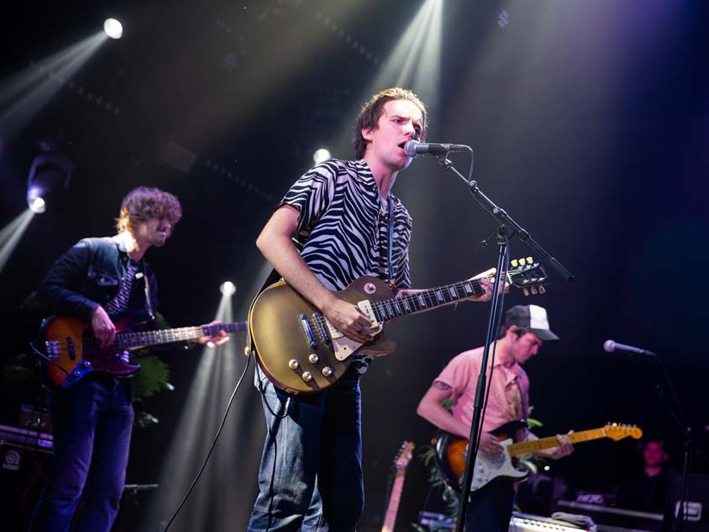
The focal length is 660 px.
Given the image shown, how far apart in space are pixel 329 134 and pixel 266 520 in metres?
6.16

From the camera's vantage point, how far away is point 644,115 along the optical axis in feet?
25.8

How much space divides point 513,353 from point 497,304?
3.52 metres

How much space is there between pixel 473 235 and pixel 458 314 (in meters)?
1.05

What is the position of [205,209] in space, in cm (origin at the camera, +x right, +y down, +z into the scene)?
(-176, -67, 782)

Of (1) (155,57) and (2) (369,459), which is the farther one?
(2) (369,459)

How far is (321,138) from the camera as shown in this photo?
796cm

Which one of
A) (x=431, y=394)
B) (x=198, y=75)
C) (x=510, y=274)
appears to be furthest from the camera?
(x=198, y=75)

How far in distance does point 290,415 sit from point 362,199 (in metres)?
0.96

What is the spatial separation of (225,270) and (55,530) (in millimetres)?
4673

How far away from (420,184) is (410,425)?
10.4ft

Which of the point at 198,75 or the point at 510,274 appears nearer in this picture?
the point at 510,274

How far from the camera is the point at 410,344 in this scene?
884 centimetres

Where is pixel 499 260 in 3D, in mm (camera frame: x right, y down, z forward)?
(598, -21, 2710)

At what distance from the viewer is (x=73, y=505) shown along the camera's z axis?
381 cm

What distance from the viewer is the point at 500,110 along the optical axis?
319 inches

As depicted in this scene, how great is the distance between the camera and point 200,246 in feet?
26.0

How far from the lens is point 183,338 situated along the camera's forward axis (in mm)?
5150

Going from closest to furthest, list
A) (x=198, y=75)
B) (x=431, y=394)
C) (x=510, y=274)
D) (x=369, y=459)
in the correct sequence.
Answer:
(x=510, y=274)
(x=431, y=394)
(x=198, y=75)
(x=369, y=459)

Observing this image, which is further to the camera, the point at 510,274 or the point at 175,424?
the point at 175,424

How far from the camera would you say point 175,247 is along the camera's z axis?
7749mm

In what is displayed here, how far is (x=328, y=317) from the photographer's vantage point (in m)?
2.46

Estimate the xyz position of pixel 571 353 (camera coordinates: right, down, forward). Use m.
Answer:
(2.71, 1.09, 8.19)
